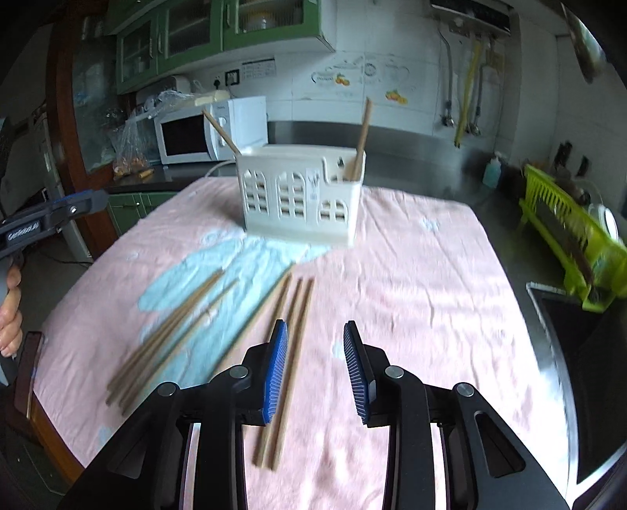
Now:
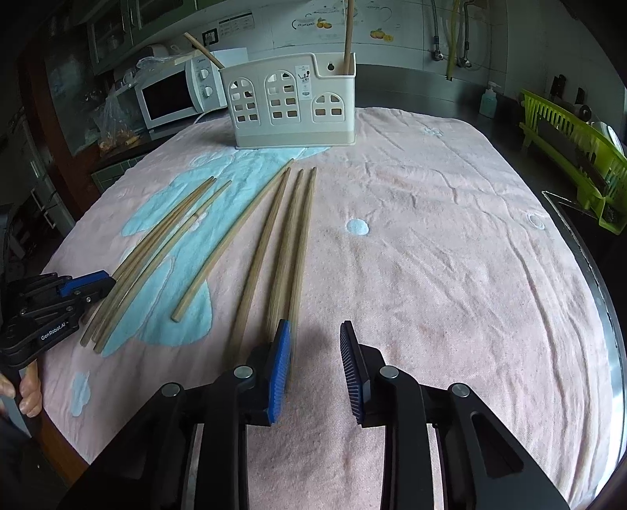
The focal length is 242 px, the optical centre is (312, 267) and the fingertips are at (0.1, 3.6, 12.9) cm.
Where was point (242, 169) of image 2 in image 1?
[249, 264]
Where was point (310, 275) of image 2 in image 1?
[299, 390]
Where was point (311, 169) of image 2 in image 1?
[310, 279]
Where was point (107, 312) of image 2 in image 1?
[133, 386]
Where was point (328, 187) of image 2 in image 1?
[322, 303]
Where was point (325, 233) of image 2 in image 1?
[314, 354]
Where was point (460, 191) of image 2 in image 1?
[438, 310]
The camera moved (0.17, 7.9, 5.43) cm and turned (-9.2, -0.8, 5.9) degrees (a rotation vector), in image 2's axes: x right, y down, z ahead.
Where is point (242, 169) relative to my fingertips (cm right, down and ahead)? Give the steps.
In image 1: (249, 264)
Lens distortion: too large to triangulate
Depth by eye ≈ 29.3 cm
Right of the camera ≈ -9.2 cm
Down from the camera ≈ -13.0 cm
Offset = (right, down, depth) - fingertips = (-9.2, -13.0, 29.3) - (0.1, 3.6, 12.9) = (-9.3, -16.6, 16.4) cm
Between the fingers? no
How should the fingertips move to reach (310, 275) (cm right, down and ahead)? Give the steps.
In image 1: (299, 390)
Lens distortion: too large to triangulate
Depth by eye ≈ 17.3 cm
Right of the camera = (x - centre x) × depth / focal length = (310 - 312) × 17.3 / 242 = -0.1 cm
Down from the camera = (y - centre y) × depth / focal length = (275 - 267) × 17.3 / 242 = 0.6 cm
Offset = (right, down, depth) - fingertips = (-0.1, 0.6, 17.3) - (0.1, 3.6, 12.9) = (-0.2, -3.0, 4.4) cm
Between the fingers? no
